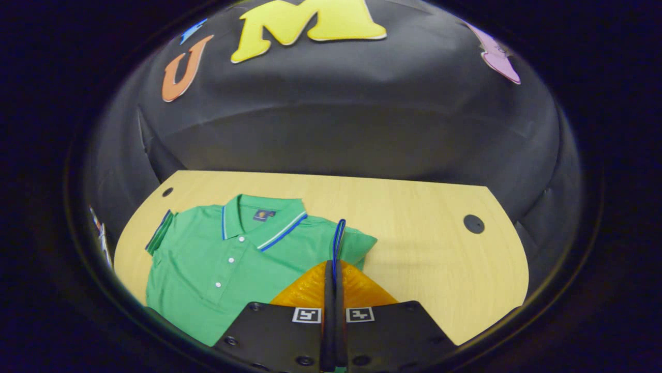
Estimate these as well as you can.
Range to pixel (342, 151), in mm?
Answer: Roughly 351 mm
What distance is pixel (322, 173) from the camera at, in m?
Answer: Roughly 0.404 m
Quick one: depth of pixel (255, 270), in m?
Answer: Roughly 0.193 m
